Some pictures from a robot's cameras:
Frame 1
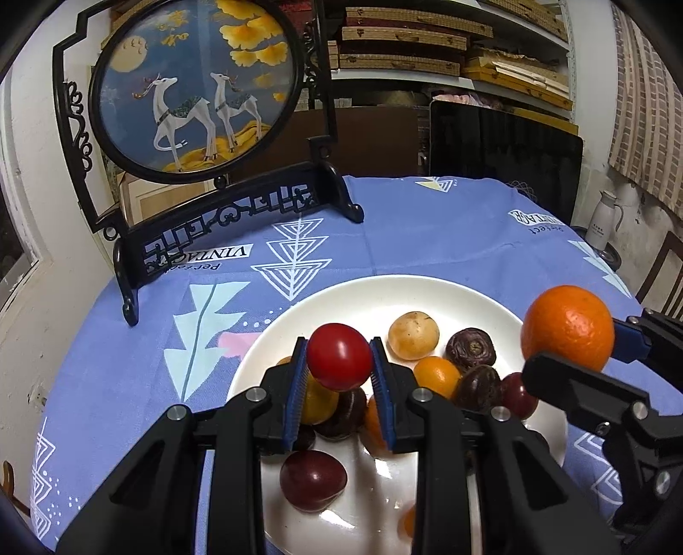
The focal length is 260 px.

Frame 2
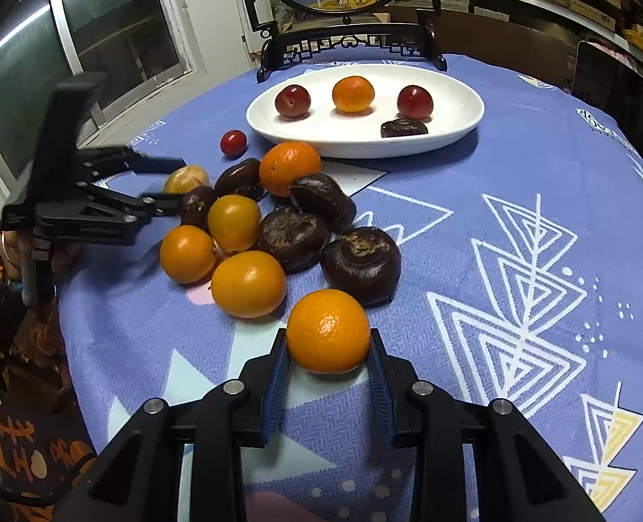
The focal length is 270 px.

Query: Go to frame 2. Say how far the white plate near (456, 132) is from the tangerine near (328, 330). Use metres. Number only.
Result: 0.176
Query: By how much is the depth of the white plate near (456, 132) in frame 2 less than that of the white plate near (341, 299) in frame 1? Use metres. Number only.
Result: 0.066
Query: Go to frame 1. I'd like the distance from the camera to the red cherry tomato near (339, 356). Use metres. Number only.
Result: 0.101
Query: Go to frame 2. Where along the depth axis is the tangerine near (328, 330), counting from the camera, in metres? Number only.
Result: 0.101
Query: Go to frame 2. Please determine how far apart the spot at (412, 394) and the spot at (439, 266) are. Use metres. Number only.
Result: 0.093
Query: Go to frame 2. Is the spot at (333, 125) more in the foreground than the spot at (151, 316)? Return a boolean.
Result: False
